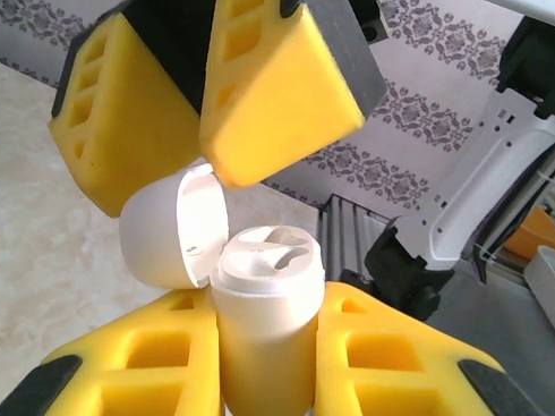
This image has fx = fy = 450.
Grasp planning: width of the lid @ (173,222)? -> 2.0cm or so.
